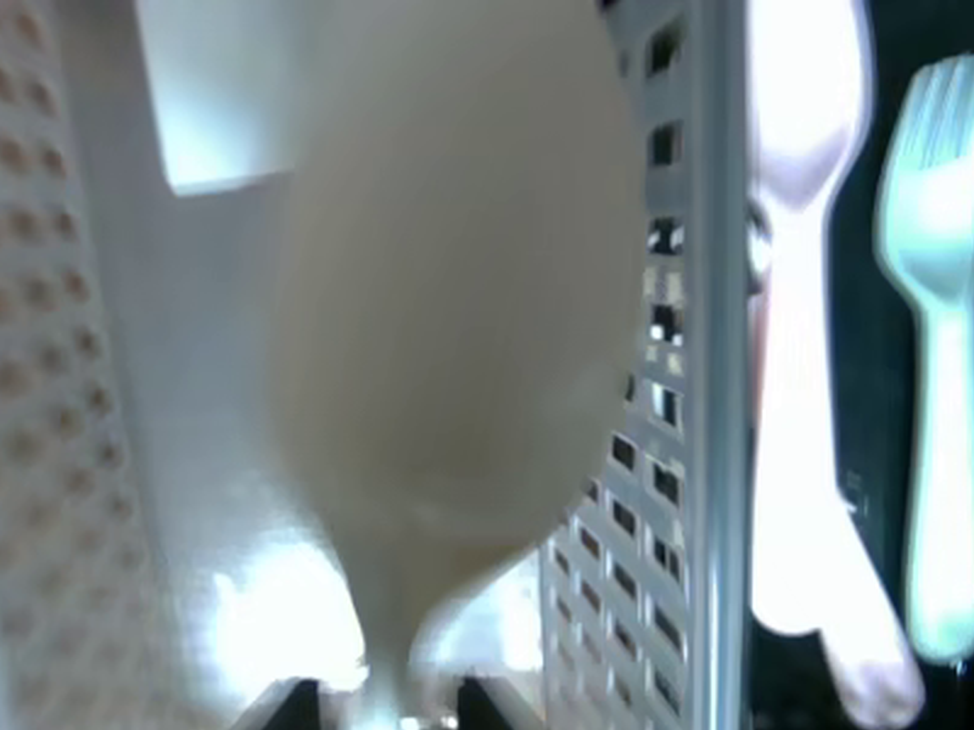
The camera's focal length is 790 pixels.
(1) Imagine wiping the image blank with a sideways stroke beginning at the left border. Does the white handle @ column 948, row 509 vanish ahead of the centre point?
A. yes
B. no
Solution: B. no
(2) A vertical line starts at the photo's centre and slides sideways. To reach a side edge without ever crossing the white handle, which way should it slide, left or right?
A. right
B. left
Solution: B. left
